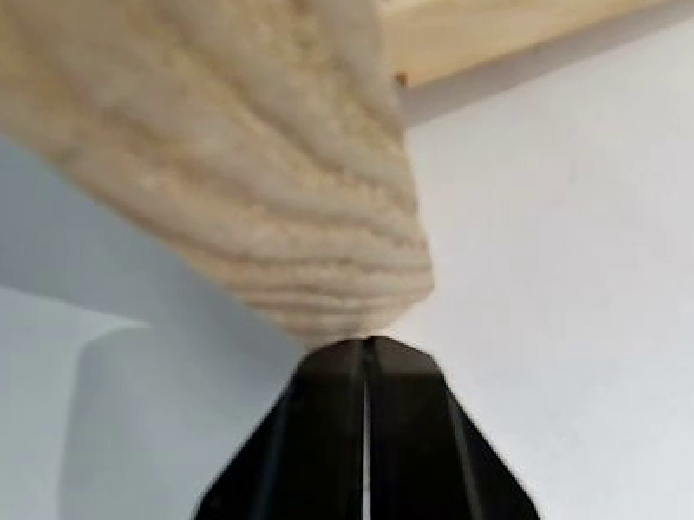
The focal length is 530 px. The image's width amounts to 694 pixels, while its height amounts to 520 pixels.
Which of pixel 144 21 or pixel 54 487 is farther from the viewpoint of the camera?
pixel 54 487

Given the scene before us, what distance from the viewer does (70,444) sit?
95 mm

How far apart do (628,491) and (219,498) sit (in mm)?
81

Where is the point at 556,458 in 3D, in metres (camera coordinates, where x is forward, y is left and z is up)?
(0.099, -0.041, -0.039)

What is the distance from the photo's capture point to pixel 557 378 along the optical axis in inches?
4.18

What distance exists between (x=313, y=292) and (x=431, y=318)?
0.04 meters

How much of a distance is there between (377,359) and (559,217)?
0.07 metres

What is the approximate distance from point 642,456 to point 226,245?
0.295 ft

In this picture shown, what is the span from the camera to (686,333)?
0.365ft

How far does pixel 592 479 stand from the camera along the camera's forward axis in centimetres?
9.8

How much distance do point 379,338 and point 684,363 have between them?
75 millimetres

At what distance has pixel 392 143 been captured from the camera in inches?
2.92

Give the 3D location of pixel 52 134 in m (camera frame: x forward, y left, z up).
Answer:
(0.072, 0.038, 0.016)

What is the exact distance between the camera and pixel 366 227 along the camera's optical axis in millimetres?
80

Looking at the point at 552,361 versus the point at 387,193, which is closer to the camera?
the point at 387,193

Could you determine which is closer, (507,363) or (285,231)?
(285,231)

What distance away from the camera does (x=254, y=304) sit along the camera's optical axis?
8.1 cm

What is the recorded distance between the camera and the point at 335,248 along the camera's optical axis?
79mm

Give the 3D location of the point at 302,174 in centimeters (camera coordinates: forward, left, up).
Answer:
(7.0, 0.6, 1.1)

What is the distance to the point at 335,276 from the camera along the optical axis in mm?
83
